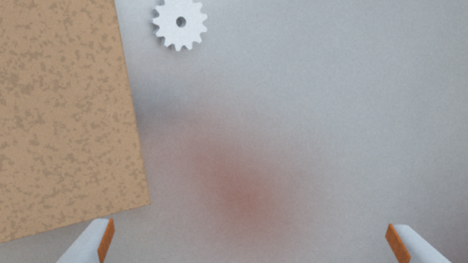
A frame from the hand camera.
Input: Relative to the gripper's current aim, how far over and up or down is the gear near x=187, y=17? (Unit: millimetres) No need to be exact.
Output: In the plane perpendicular to the gripper's axis, the tool must move to align with the gear near x=187, y=17 by 28 millimeters to the left and 49 millimeters up.
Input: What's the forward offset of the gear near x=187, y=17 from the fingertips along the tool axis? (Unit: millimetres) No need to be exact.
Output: Measured along the approach axis, the fingertips are short of the gear near x=187, y=17 by 99 millimeters.
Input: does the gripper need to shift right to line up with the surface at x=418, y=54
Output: yes
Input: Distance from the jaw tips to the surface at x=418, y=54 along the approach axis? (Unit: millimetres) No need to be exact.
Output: The forward offset of the surface at x=418, y=54 from the gripper's fingertips along the gripper's pointing direction is 164 millimeters.
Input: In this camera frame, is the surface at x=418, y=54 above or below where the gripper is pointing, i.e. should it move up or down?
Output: In the camera picture, the vertical way to aim at the surface at x=418, y=54 is up.
